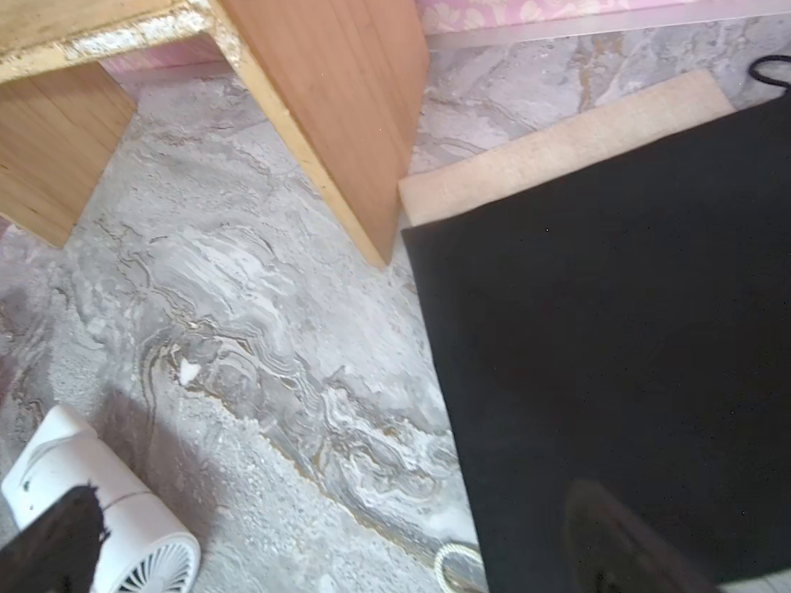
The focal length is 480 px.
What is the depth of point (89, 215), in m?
0.542
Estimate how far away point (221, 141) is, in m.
0.507
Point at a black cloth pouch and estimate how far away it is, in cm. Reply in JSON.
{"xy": [717, 329], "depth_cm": 23.2}
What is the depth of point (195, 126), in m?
0.540
